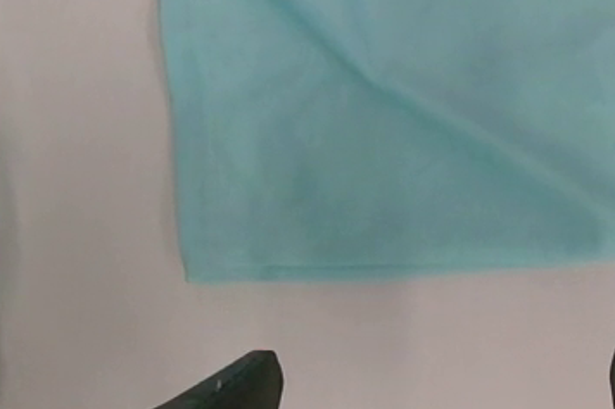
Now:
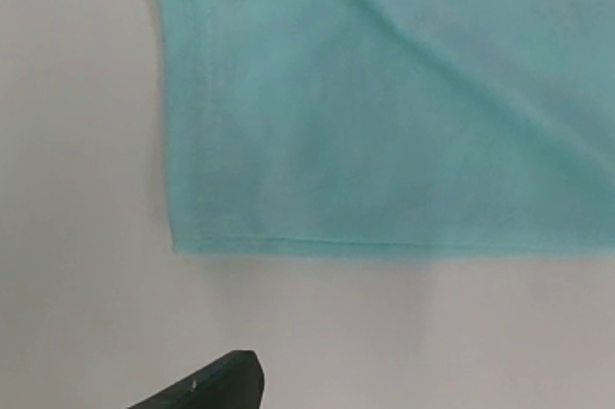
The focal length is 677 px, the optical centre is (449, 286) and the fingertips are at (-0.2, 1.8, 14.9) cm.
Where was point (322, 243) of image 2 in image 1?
[315, 269]
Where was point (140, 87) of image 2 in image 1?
[153, 141]
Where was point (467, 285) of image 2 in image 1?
[446, 299]
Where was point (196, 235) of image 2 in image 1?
[204, 267]
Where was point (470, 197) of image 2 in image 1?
[443, 221]
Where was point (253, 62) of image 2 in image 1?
[247, 115]
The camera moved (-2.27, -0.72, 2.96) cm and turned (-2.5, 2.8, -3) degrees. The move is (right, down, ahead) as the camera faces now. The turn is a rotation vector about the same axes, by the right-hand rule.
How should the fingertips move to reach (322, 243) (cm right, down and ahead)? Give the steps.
Match in image 1: (315, 269)
Lens distortion: small
Without the rotation = (315, 269) rotated by (2.5, -2.8, 3) degrees = (282, 231)
Parallax in x = 282 - 322 = -40 px
Pixels from centre = 282 - 449 = -167 px
Depth = (focal length · move right - pixels from centre · move ahead) / parallax = (677 · (-2.27) - (-167) · 2.96) / (-40) = (-1536.79 - (-494.32)) / (-40) = -1042.47 / (-40) = 26.1 cm
Right of the camera = (x - centre x) · depth / focal length = (322 - 449) · 26.1 / 677 = -4.9 cm
Down from the camera = (y - centre y) · depth / focal length = (243 - 286) · 26.1 / 677 = -1.7 cm
From the fingertips = (right, down, depth) - fingertips = (-4.9, -1.7, 26.1) - (-0.2, 1.8, 14.9) = (-4.7, -3.5, 11.2) cm
If I closed now, would that point be between the fingertips? no
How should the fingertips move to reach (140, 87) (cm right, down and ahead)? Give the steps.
Match in image 1: (153, 141)
Lens distortion: small
Without the rotation = (153, 141) rotated by (2.5, -2.8, 3) degrees = (118, 89)
Parallax in x = 118 - 140 = -22 px
Pixels from centre = 118 - 449 = -331 px
Depth = (focal length · move right - pixels from centre · move ahead) / parallax = (677 · (-2.27) - (-331) · 2.96) / (-22) = (-1536.79 - (-979.76)) / (-22) = -557.03 / (-22) = 25.3 cm
Right of the camera ≈ -11.7 cm
Down from the camera ≈ -7.5 cm
From the fingertips = (right, down, depth) - fingertips = (-11.7, -7.5, 25.3) - (-0.2, 1.8, 14.9) = (-11.5, -9.3, 10.4) cm
If I closed now, would that point be between the fingertips? no
